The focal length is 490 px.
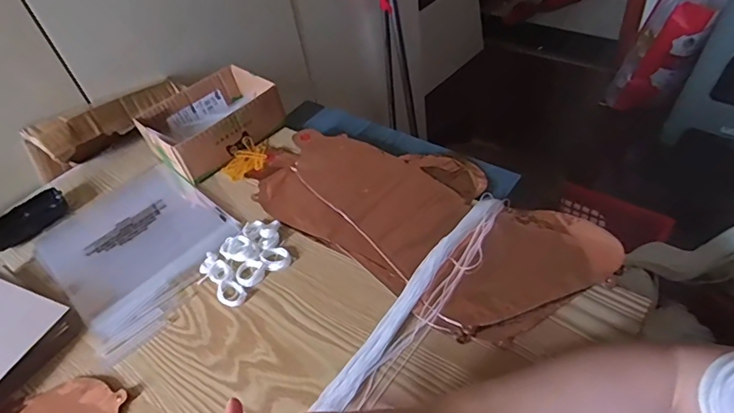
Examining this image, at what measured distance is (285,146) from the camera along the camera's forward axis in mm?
753

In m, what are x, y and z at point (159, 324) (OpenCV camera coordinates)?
(-0.235, 0.133, 0.551)

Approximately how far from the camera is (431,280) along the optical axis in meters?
0.530

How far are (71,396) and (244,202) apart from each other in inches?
11.51

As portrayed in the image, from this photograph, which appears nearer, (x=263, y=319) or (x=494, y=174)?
(x=263, y=319)

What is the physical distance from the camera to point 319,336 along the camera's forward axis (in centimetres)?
51.9

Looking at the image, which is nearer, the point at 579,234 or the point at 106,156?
the point at 579,234

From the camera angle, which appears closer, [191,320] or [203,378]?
[203,378]

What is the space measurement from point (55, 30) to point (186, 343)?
1.742 feet

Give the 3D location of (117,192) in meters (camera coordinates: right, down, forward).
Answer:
(-0.377, -0.020, 0.737)

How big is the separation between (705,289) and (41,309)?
973 millimetres

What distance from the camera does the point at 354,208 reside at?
631 mm

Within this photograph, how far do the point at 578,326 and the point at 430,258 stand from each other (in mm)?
164

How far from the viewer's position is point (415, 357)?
0.488m

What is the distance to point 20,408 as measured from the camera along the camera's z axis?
1.645 ft

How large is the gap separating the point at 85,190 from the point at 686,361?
773 millimetres

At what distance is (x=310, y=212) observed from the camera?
63.8 cm

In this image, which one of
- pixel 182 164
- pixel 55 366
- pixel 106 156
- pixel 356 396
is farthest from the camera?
pixel 106 156

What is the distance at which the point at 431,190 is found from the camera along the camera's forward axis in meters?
0.660

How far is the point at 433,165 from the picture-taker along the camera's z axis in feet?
2.281

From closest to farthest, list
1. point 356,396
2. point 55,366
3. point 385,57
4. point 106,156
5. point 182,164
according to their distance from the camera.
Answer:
point 356,396
point 55,366
point 182,164
point 106,156
point 385,57

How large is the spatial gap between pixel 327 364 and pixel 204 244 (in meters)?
0.239

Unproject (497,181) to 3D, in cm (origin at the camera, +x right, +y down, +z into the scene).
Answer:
(18.4, -3.6, 68.9)
